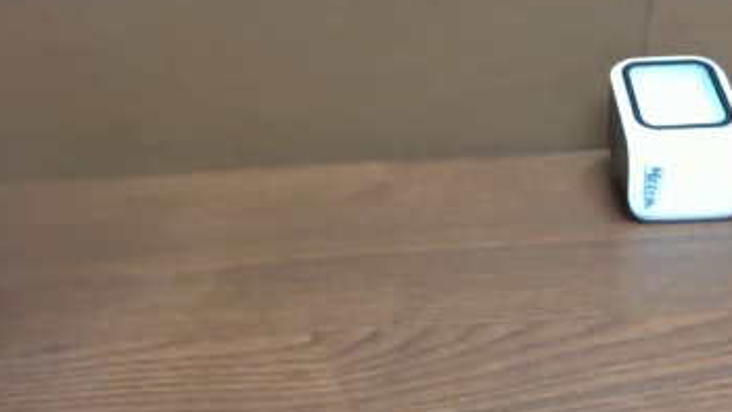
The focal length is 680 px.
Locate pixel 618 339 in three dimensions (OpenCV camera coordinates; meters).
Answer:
(0.142, 0.076, 0.366)

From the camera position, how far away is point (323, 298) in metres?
0.442

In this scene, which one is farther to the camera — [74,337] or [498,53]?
[498,53]

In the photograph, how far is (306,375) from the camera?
1.232ft

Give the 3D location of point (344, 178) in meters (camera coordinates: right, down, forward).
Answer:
(-0.017, -0.023, 0.606)

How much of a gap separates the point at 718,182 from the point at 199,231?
389mm

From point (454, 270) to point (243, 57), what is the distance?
30.7 cm

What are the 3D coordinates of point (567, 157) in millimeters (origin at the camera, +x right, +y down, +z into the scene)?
(181, -43, 595)

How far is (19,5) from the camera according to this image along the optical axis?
659 millimetres

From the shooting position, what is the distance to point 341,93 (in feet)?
2.086

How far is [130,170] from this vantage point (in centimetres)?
71.9

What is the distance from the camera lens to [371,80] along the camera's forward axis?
2.051ft

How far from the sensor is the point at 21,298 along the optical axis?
0.489 m

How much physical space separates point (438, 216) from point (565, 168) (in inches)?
5.20

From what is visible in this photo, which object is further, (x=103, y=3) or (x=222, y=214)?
(x=103, y=3)

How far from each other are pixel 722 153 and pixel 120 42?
522mm

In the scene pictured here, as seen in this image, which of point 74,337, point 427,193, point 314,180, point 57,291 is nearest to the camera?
point 74,337

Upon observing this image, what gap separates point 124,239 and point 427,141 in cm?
27.3

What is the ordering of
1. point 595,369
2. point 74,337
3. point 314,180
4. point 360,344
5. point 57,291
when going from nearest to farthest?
point 595,369, point 360,344, point 74,337, point 57,291, point 314,180

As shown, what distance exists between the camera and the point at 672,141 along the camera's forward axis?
1.498ft

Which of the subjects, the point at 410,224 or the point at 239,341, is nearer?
the point at 239,341

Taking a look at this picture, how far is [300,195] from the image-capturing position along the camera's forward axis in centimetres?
58.4

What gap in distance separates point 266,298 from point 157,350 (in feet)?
0.239
